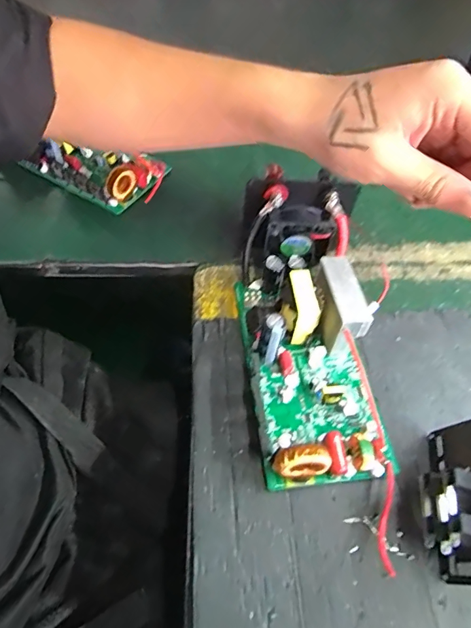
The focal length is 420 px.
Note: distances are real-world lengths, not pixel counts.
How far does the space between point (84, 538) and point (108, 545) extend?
0.81 inches

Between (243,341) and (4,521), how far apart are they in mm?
228

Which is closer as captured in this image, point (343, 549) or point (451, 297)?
point (343, 549)

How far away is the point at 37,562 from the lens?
1.038ft

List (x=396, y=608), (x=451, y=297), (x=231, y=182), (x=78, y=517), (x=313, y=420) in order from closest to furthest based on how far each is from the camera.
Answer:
(x=396, y=608), (x=313, y=420), (x=78, y=517), (x=451, y=297), (x=231, y=182)

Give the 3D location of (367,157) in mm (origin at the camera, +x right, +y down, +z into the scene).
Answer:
(75, -89, 237)

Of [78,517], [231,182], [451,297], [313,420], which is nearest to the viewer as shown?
[313,420]

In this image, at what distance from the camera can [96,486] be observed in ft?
1.230

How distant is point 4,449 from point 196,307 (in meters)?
0.195

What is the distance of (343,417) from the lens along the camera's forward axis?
1.059 ft

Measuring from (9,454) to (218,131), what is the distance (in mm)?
301

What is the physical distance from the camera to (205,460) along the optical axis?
1.011ft

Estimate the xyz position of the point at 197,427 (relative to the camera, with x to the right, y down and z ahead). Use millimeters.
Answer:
(-29, 87, 323)

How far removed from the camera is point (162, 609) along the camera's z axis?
13.37 inches

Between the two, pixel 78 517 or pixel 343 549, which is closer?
pixel 343 549

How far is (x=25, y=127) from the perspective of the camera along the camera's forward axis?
0.992 ft

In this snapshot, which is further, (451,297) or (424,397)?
(451,297)

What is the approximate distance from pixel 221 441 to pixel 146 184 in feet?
1.000

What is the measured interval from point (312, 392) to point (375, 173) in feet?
0.556

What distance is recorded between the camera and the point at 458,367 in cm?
35.5

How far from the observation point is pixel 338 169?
26.1 centimetres

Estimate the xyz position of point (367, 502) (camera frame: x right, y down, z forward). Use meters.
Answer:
(0.093, 0.132, 0.296)

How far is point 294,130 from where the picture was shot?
263 mm
